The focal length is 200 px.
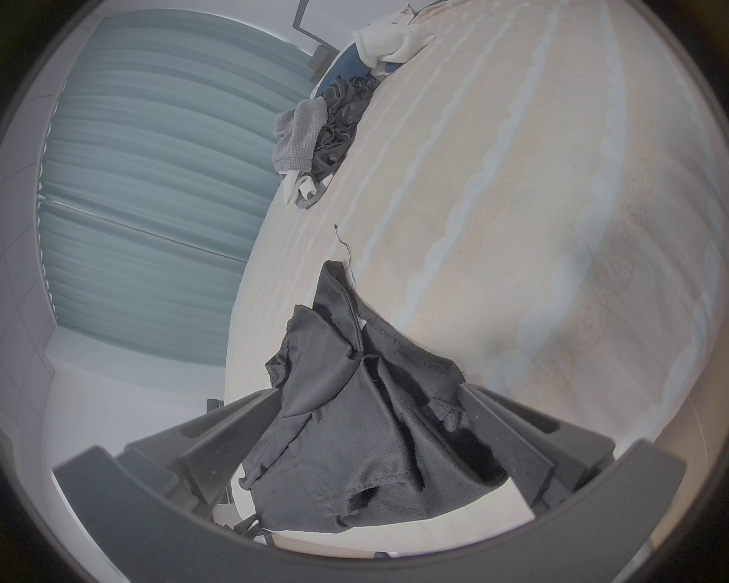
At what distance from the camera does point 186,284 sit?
144.3 cm

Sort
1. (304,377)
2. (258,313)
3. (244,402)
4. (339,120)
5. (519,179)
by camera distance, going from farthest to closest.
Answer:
(258,313), (339,120), (304,377), (519,179), (244,402)

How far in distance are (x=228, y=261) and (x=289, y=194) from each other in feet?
5.18

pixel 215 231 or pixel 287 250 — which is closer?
pixel 287 250

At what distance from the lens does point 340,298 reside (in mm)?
192

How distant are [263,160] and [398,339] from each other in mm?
1663

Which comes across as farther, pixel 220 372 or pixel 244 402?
pixel 220 372

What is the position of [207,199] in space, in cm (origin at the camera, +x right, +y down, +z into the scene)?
(-120.1, -70.9, 118.0)

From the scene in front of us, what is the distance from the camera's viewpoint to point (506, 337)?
0.08 m

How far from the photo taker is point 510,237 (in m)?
0.09

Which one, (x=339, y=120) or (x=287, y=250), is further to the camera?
(x=287, y=250)

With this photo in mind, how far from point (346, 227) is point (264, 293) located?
40.2 cm

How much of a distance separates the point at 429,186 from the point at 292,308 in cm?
26.8

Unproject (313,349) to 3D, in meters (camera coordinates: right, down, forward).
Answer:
(-0.057, 0.064, 0.211)

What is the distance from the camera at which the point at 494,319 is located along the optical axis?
0.09 m

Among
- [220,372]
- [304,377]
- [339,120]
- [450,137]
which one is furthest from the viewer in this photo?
[220,372]

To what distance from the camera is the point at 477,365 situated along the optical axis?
0.301 feet

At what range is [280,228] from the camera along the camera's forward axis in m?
0.59

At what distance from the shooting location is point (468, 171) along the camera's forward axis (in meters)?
0.12

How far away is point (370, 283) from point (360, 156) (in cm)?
21.8

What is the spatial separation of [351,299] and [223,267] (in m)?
1.85

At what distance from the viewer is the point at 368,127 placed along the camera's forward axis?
0.918 feet

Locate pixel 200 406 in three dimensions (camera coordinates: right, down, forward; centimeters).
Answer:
(-189.8, 133.0, 166.4)
